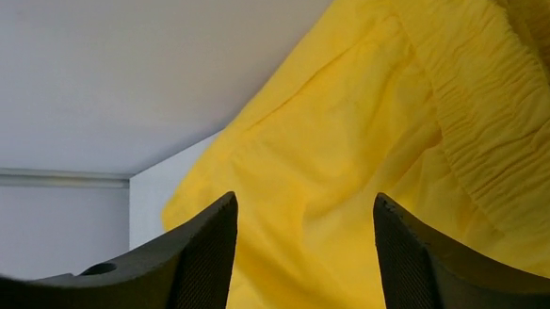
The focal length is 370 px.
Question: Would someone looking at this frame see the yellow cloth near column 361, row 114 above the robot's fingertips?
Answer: yes

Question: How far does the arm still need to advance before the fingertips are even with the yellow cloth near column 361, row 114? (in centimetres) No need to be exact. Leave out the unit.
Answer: 11

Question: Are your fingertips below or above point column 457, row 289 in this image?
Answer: above

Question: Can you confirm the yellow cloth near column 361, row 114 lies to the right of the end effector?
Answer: yes

